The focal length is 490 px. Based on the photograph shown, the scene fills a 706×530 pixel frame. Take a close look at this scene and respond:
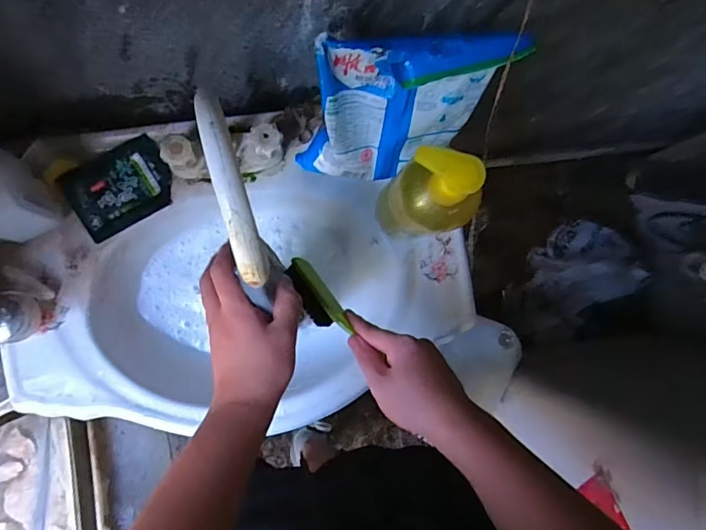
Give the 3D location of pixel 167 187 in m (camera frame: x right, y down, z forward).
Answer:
(-0.232, -0.096, 0.609)

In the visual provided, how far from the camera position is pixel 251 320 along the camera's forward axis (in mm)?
440

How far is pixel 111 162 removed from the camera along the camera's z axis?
1.953 ft

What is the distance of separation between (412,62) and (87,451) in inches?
48.30

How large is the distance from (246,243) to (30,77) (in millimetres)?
334

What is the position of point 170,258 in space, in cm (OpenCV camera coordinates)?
(-25.5, -0.9, 68.5)

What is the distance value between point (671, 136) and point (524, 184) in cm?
36.2

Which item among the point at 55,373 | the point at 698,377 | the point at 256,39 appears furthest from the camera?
the point at 698,377

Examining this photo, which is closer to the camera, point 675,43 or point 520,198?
point 675,43

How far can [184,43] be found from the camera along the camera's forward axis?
1.575ft

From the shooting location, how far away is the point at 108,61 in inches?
18.94

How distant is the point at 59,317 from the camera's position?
0.591m

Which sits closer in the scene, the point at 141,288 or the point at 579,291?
the point at 141,288

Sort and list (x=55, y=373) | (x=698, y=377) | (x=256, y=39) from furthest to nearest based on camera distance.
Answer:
(x=698, y=377), (x=55, y=373), (x=256, y=39)

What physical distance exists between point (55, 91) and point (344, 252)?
0.398 metres

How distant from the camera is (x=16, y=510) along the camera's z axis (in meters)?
1.233

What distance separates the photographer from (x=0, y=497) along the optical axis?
1.253 metres

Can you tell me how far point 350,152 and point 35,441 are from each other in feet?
3.983

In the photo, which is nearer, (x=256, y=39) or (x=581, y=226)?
(x=256, y=39)

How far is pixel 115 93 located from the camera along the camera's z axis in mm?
541

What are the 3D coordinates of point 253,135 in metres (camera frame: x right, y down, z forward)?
(-0.116, -0.151, 0.569)

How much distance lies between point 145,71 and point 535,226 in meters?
1.142

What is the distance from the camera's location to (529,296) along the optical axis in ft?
4.657
